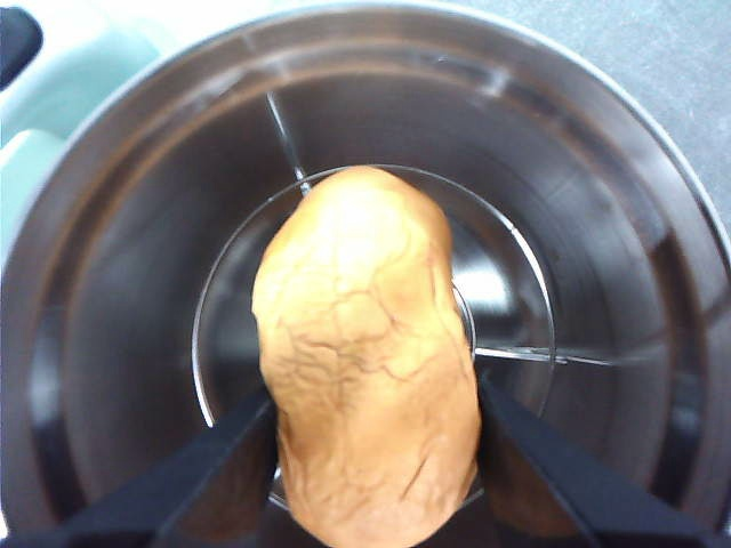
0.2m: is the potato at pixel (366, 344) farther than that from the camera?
no

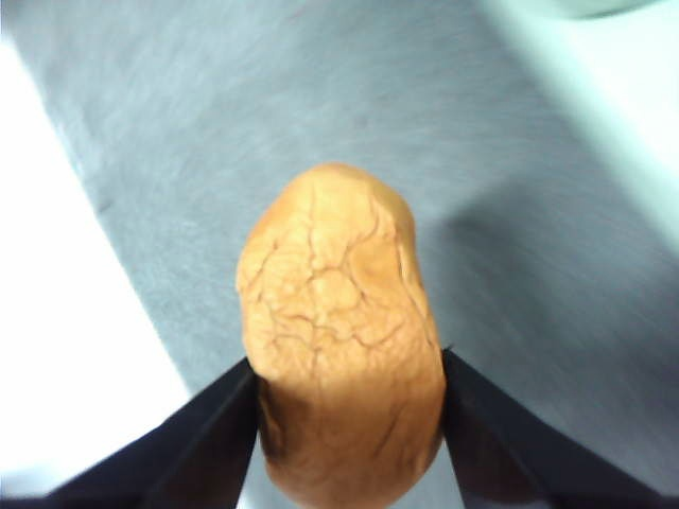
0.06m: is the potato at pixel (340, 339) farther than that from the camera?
yes

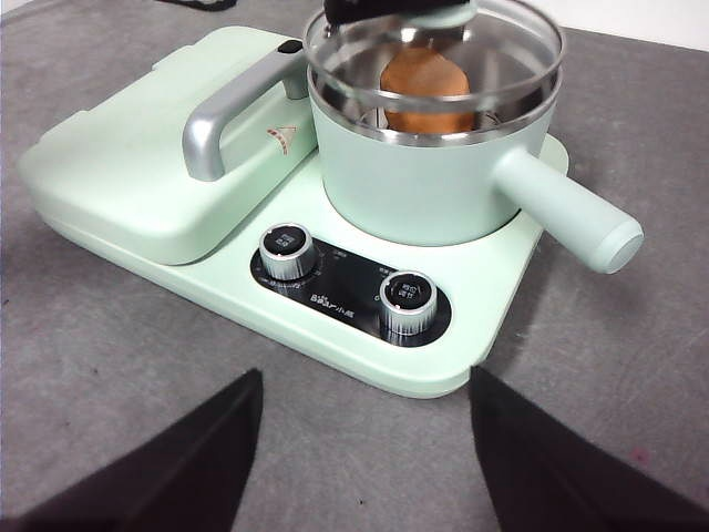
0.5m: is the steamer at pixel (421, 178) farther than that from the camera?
no

